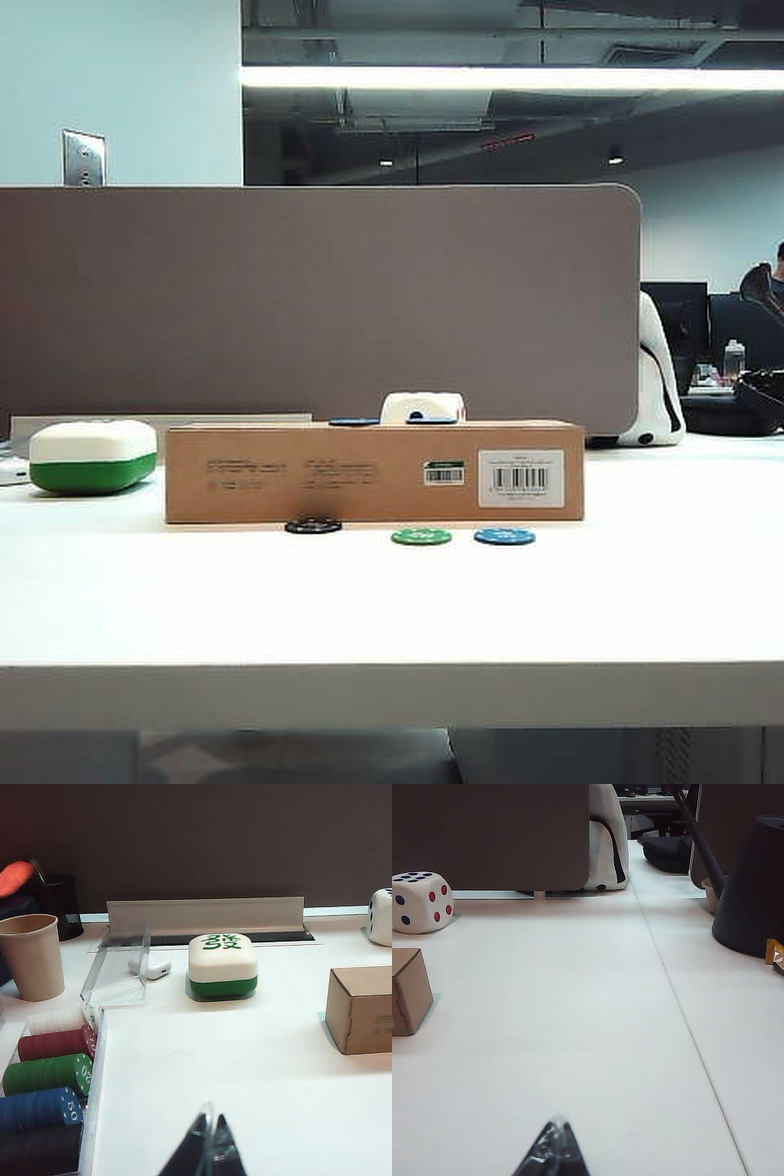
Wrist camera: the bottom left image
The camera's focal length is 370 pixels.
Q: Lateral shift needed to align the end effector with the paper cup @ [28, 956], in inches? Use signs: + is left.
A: 10.0
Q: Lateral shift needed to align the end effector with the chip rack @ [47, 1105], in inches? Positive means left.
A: 5.2
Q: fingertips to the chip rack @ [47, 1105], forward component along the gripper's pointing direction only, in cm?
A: 12.2
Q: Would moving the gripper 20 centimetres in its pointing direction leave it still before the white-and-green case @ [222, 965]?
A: Yes
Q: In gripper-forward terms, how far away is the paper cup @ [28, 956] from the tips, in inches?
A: 13.3
